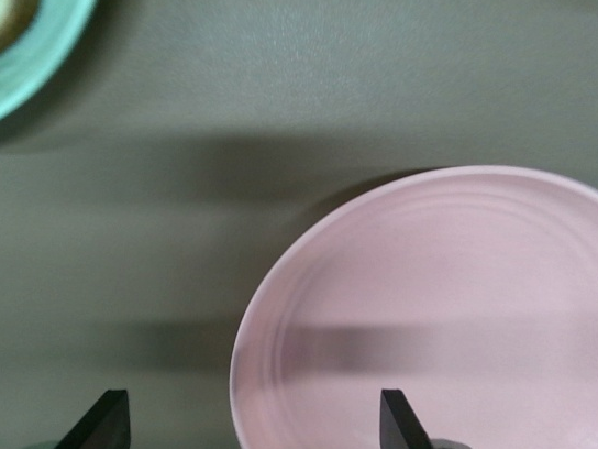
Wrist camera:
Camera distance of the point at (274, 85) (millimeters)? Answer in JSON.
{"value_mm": 173}
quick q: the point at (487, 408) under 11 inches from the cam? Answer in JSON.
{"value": true}
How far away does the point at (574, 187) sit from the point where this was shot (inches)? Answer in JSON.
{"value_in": 6.6}
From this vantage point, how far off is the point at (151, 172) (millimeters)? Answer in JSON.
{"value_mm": 180}
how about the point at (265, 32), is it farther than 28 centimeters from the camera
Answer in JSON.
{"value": false}
